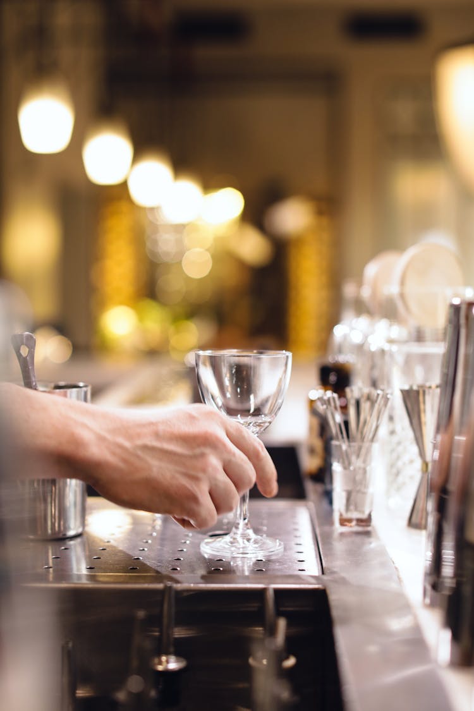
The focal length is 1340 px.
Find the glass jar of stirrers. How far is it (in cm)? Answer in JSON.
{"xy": [352, 427], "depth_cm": 102.4}
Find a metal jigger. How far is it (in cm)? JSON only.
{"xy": [423, 436], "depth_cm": 103.0}
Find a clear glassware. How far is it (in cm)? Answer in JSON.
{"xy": [255, 413], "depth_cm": 97.9}
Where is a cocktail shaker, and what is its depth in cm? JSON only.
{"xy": [443, 452], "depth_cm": 84.5}
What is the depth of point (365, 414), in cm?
102.1
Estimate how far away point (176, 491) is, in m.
0.914
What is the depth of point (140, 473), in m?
0.914
